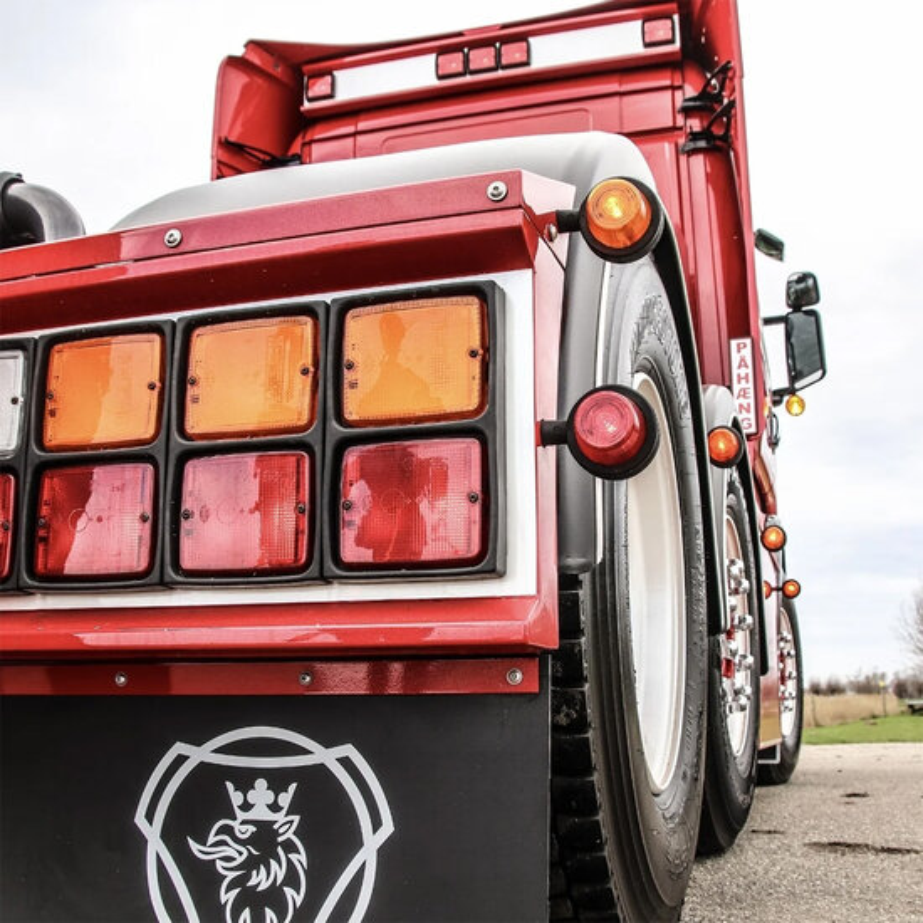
(1) How far does the camera sit from pixel (291, 779), in meters?
Solution: 1.59 m
(2) Estimate the distance that separates the wheel rim at (657, 601) and pixel (291, 779). Give it in meters.
Solution: 0.80 m
(3) How far off is pixel (514, 333) from whoever took this picture, in meters?
Solution: 1.59 m
(4) Can you tell me which is farther away, pixel (717, 116) or the wheel rim at (657, 601)?
Solution: pixel (717, 116)
(5) Give the 3D distance separating pixel (358, 606) and pixel (514, 333). Give it in meters.
Solution: 0.30 m
